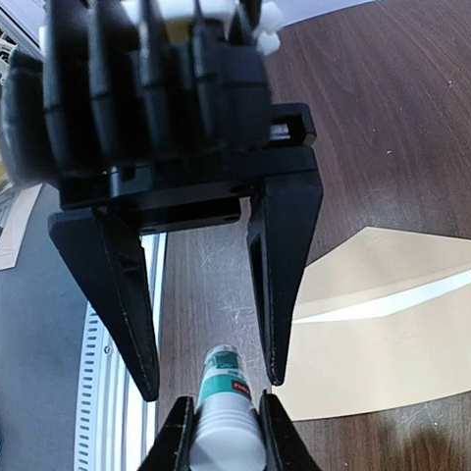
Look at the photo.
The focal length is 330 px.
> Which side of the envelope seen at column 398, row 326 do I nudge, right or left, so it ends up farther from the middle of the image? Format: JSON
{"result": "left"}
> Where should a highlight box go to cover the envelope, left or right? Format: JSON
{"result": "right"}
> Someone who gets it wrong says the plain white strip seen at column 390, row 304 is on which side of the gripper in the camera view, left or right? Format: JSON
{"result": "left"}
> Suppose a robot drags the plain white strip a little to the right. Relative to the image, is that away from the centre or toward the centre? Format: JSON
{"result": "away from the centre"}
